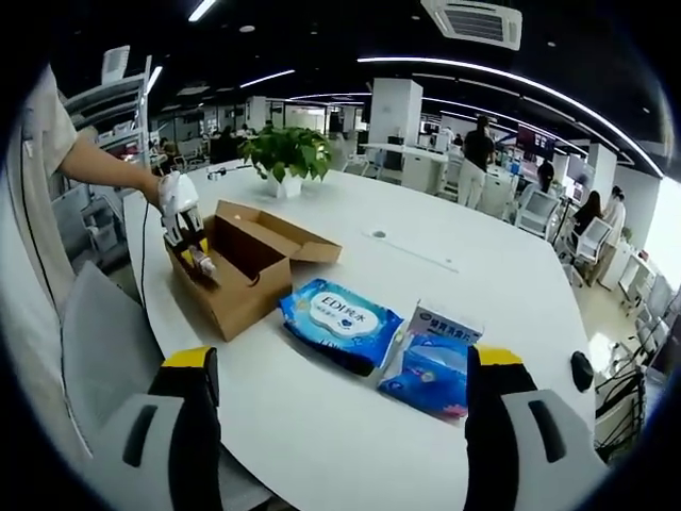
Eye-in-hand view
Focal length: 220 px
Looking at this photo, what's the depth of the white table located at (447, 278) (cm)? Answer in a sentence.
From the lens, the white table located at (447, 278) is about 48.4cm away.
Compute the depth of the spot at (255, 260) in camera coordinates. [cm] Answer in a sentence.
The camera is separated from the spot at (255, 260) by 42.7cm.
In this picture, how far from the camera is the spot at (292, 166) (cm)? Answer in a sentence.
The distance between the lens and the spot at (292, 166) is 74.3cm.
Where along the depth axis is the spot at (480, 210), counting from the camera (cm)? Answer in a sentence.
In this image, the depth of the spot at (480, 210) is roughly 253.1cm.
What's farther from the viewpoint: the spot at (463, 209) or the spot at (263, 78)? Answer in a sentence.
Of the pair the spot at (463, 209) and the spot at (263, 78), the one farther out is the spot at (263, 78).
How much is the distance from the spot at (292, 166) to the white table located at (447, 278) (cm)? Answer in a sentence.
distance from the spot at (292, 166) to the white table located at (447, 278) is roughly 61.6cm
Farther one, the spot at (230, 112) or the spot at (304, 438)? Answer in a sentence.
Between the spot at (230, 112) and the spot at (304, 438), the greater distance from the camera belongs to the spot at (230, 112).
